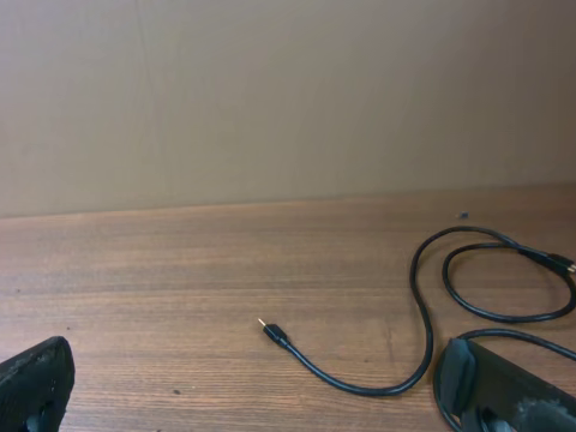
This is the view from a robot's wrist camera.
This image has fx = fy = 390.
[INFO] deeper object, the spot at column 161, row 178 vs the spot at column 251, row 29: The spot at column 161, row 178.
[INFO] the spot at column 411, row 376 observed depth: 12.3in.
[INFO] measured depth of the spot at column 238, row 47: 21.2in.
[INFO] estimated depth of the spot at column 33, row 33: 21.0in.
